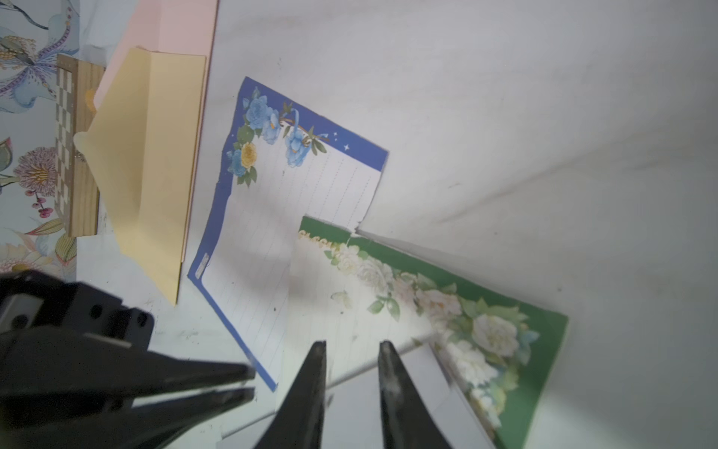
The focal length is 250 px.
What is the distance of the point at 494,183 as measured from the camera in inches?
3.83

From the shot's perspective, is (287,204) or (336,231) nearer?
(336,231)

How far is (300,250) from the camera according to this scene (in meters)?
0.154

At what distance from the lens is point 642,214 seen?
0.076 meters

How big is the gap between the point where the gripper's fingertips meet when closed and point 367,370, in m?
0.044

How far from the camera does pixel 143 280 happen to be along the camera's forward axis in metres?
0.295

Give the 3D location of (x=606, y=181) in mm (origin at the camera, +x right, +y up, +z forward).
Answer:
(82, 10, 80)

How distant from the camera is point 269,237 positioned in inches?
6.70

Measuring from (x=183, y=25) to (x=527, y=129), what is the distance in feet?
0.936

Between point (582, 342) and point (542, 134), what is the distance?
68 millimetres

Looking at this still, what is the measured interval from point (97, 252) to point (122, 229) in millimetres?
178

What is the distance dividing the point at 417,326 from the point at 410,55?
11.5 cm

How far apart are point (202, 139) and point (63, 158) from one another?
0.376 meters

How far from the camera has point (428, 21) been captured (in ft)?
0.356

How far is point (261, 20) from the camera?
0.551 ft

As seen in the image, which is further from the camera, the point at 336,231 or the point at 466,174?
the point at 336,231

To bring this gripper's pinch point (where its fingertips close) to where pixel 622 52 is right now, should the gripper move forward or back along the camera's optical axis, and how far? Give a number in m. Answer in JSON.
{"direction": "back", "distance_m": 0.018}

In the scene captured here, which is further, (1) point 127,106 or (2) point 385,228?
(1) point 127,106

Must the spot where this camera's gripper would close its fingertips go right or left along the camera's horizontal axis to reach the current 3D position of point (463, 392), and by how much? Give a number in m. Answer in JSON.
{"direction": "right", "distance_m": 0.047}

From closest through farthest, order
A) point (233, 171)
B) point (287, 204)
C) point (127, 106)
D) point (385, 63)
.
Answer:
point (385, 63) < point (287, 204) < point (233, 171) < point (127, 106)

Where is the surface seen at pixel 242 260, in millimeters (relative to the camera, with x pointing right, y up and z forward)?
(-81, -32, 187)

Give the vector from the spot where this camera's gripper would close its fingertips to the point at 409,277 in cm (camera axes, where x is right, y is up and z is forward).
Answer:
(2.7, 2.4, 2.2)

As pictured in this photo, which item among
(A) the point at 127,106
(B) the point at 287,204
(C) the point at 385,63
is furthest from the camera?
(A) the point at 127,106

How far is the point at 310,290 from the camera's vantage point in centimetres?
15.1

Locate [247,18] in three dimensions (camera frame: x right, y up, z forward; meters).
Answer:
(-0.072, 0.129, 0.176)

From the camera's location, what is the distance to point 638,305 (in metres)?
0.077
